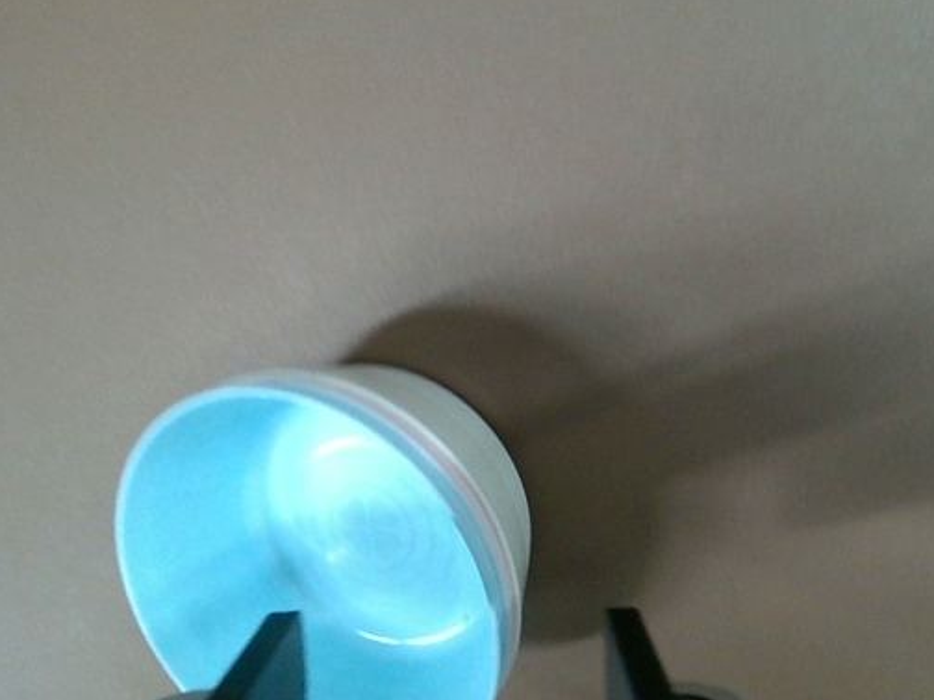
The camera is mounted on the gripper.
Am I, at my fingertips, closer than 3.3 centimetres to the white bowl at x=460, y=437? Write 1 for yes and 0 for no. 0
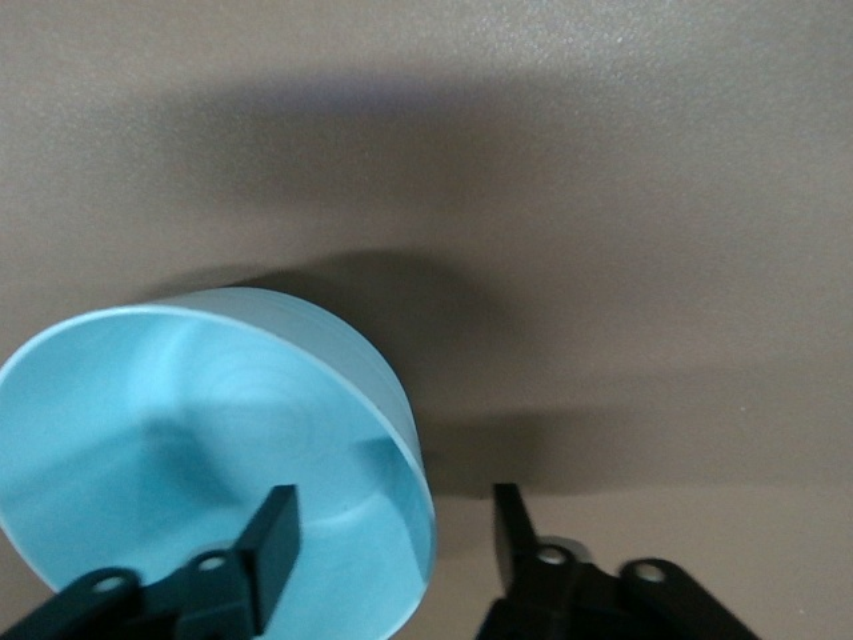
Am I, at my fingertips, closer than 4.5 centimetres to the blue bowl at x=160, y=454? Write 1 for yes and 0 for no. 0
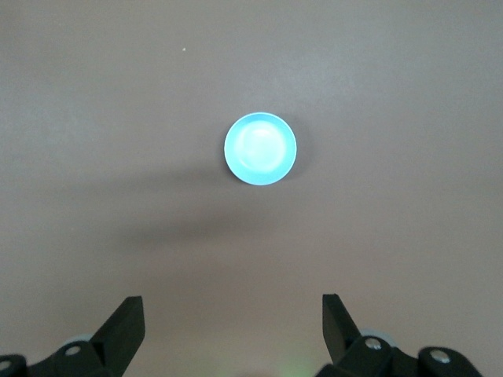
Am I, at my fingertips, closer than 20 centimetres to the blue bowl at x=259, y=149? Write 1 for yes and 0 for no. 0
